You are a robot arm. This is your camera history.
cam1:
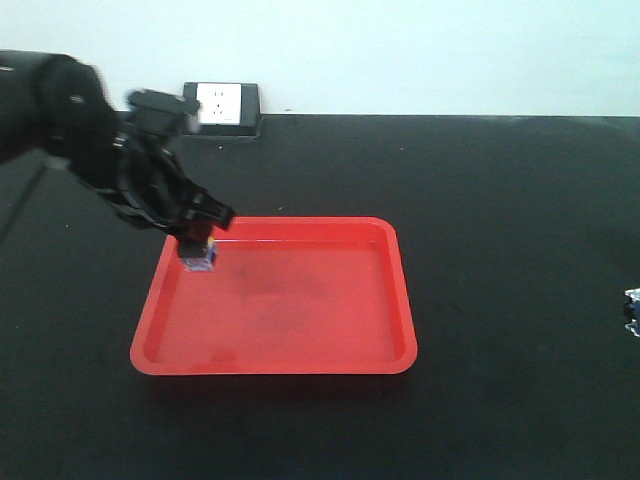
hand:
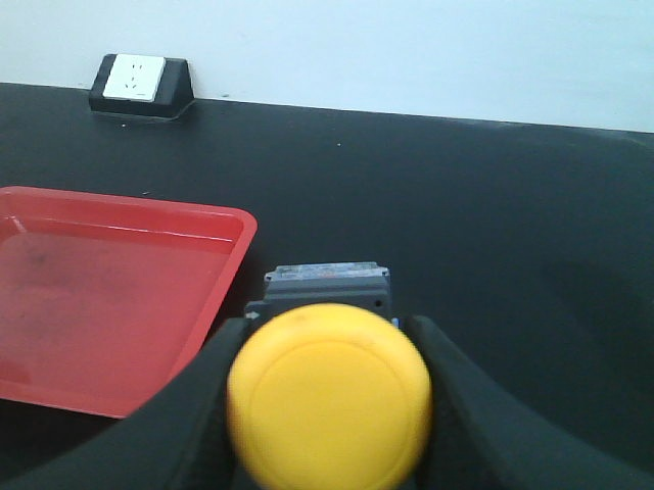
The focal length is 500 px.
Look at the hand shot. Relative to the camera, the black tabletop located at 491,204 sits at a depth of 0.632 metres.
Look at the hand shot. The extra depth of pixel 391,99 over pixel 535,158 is 0.111 metres.
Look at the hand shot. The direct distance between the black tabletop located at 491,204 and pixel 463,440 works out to 0.592 metres.
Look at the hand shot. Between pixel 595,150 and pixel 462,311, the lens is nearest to pixel 462,311.
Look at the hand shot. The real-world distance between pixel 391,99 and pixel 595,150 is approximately 0.315 metres.
